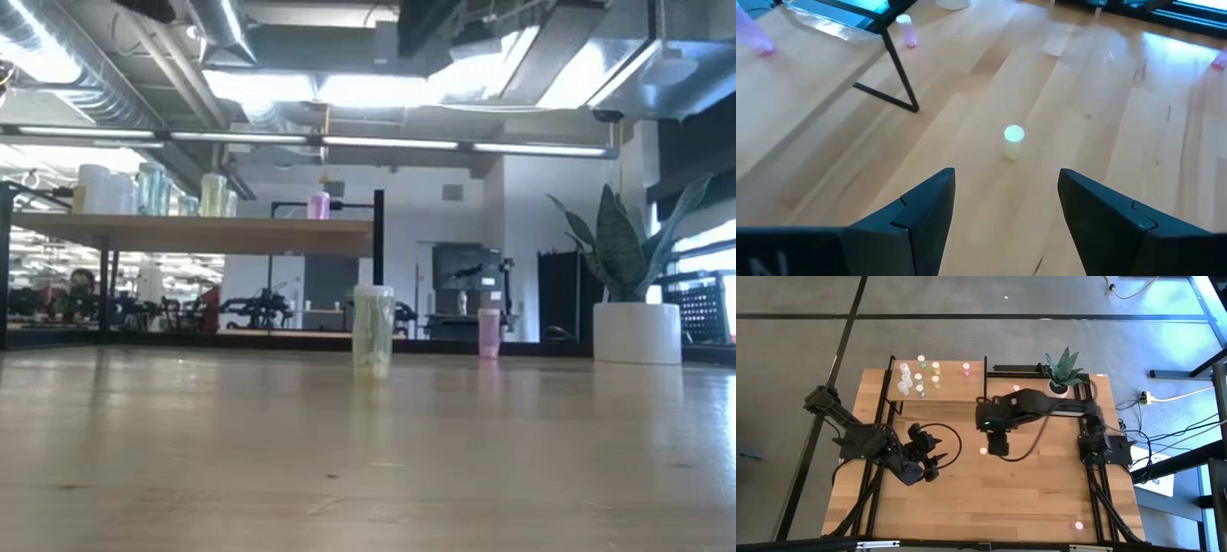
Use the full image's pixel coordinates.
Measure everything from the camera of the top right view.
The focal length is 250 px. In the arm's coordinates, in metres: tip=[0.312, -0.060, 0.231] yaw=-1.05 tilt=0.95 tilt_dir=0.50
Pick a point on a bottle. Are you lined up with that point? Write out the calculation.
Bottle: pixel (1013, 142)
Going straight down, the gripper lands at: (988, 264)
Gap right in the picture ≈ 0.033 m
Gap up in the picture ≈ 0.140 m
Picture right, in the arm's axes = (cos(yaw), sin(yaw)) = (cos(-1.05), sin(-1.05)) = (0.498, -0.867)
Picture up, in the arm's axes = (-sin(yaw), cos(yaw)) = (0.867, 0.498)
Move = gap right × picture right + gap up × picture up = 0.033 × (0.498, -0.867) + 0.140 × (0.867, 0.498) = (0.138, 0.041) m
New position = tip + move = (0.312, -0.060) + (0.138, 0.041) = (0.450, -0.019) m
Length of the move = √(0.138² + 0.041²) = 0.144 m
Lined up (within 0.02 m)? 0.144 ≥ 0.02, so no
